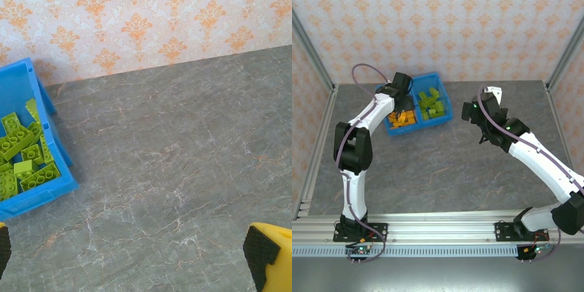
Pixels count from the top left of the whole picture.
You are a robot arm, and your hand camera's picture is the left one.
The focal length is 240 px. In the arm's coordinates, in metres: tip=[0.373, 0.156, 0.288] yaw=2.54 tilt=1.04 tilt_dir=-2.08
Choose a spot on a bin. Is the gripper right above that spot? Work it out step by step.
Bin: at (20, 201)
Going straight down, the gripper lands at: (156, 278)
Offset right in the picture: about -0.187 m
Offset up in the picture: about 0.096 m
Picture right, in the arm's axes = (cos(yaw), sin(yaw)) = (cos(2.54), sin(2.54)) = (-0.824, 0.566)
Picture up, in the arm's axes = (-sin(yaw), cos(yaw)) = (-0.566, -0.824)
Move = offset right * picture right + offset up * picture up = -0.187 * (-0.824, 0.566) + 0.096 * (-0.566, -0.824) = (0.100, -0.185) m
Goal = tip + move = (0.373, 0.156) + (0.100, -0.185) = (0.473, -0.029) m
Distance to move = sqrt(0.100^2 + (-0.185)^2) = 0.210 m
Lined up (within 0.02 m)? 0.210 >= 0.02, so no
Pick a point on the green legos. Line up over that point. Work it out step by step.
Green legos: at (24, 169)
Going straight down, the gripper lands at: (156, 278)
Offset right in the picture: about -0.207 m
Offset up in the picture: about 0.158 m
Picture right, in the arm's axes = (cos(yaw), sin(yaw)) = (cos(2.54), sin(2.54)) = (-0.824, 0.566)
Picture up, in the arm's axes = (-sin(yaw), cos(yaw)) = (-0.566, -0.824)
Move = offset right * picture right + offset up * picture up = -0.207 * (-0.824, 0.566) + 0.158 * (-0.566, -0.824) = (0.081, -0.247) m
Goal = tip + move = (0.373, 0.156) + (0.081, -0.247) = (0.454, -0.091) m
Distance to move = sqrt(0.081^2 + (-0.247)^2) = 0.260 m
Lined up already (within 0.02 m)? 0.260 >= 0.02, so no
